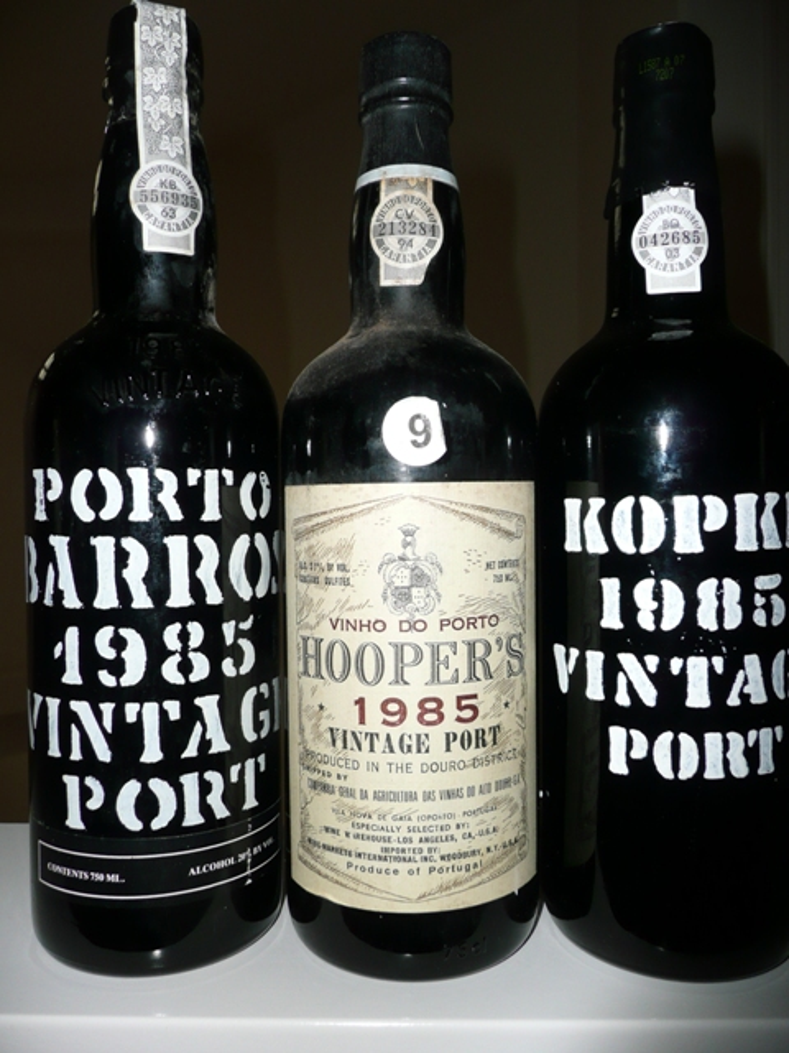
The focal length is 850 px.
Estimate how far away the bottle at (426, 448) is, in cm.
27.0
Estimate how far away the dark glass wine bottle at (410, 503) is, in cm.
27.0
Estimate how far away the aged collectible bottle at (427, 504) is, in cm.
27.0
